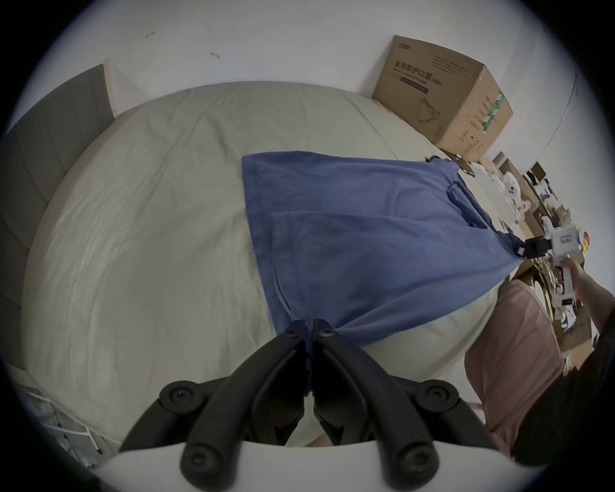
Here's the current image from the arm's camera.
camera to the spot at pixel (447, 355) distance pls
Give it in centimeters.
about 16.4 centimeters
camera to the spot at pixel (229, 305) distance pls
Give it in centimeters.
about 15.9 centimeters
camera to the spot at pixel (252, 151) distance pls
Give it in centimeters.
about 28.4 centimeters
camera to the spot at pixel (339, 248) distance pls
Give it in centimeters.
about 21.1 centimeters
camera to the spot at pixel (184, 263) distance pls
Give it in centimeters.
about 16.8 centimeters
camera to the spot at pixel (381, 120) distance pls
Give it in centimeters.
about 55.7 centimeters
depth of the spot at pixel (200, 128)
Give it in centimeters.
about 31.1 centimeters
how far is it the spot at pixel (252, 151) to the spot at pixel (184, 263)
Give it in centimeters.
about 22.2 centimeters
